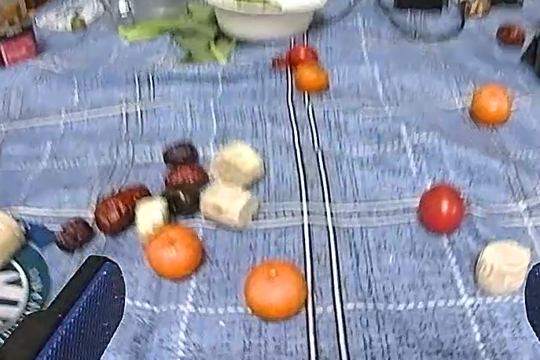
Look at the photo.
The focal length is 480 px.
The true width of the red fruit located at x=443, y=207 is 1.2 inches.
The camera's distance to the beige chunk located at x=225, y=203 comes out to 11.7 inches.
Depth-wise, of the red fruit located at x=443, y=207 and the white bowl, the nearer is the red fruit.
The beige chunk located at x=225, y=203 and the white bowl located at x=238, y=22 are 11.4 inches apart.
